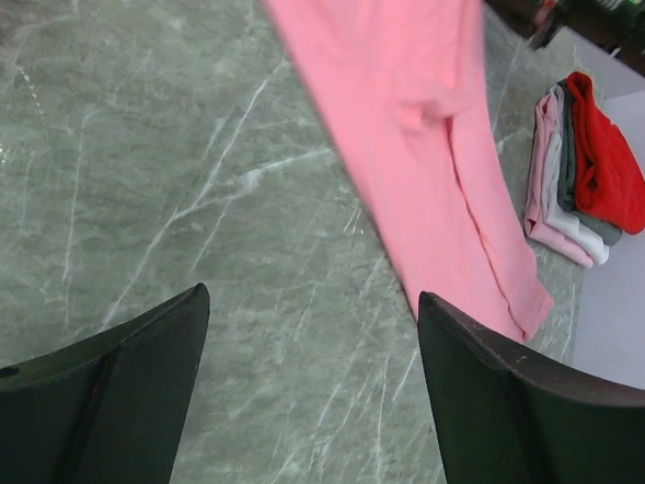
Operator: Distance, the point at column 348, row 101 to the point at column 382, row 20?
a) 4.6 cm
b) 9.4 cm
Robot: b)
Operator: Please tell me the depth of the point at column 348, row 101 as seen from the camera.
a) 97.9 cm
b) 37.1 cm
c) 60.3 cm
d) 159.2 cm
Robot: b)
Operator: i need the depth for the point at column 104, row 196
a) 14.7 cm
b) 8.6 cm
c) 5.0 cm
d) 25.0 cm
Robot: d)
